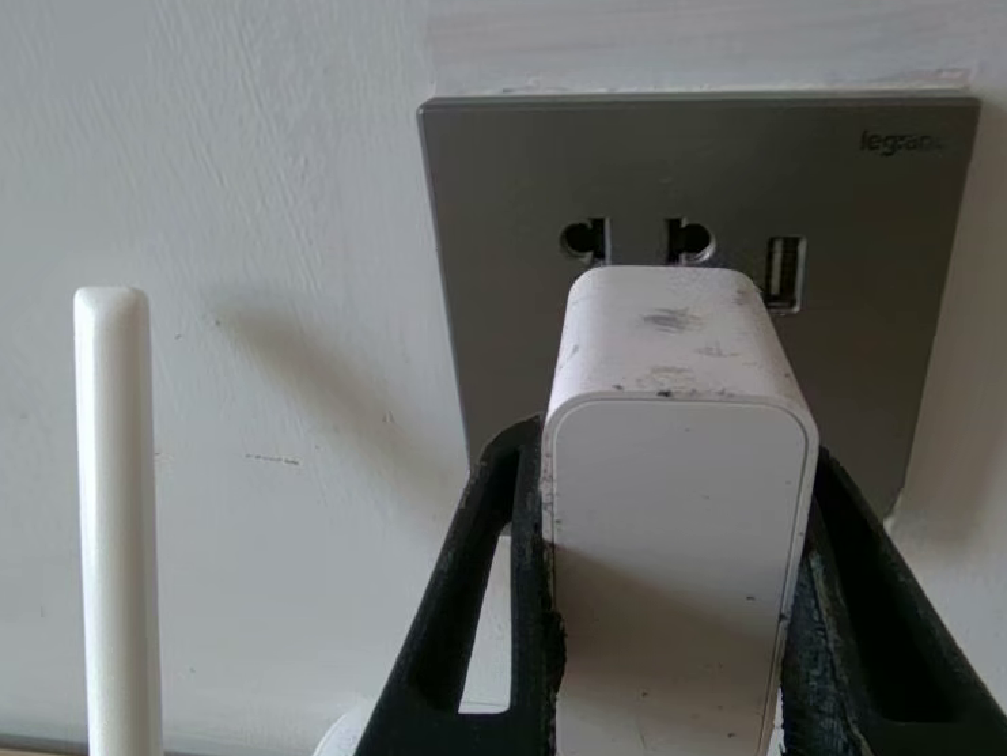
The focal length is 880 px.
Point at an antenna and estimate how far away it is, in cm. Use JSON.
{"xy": [110, 309], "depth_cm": 15.5}
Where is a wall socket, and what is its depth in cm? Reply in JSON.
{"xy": [787, 186], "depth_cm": 13.1}
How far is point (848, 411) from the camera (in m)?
0.15
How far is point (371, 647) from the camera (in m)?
0.22
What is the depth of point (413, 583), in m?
0.21
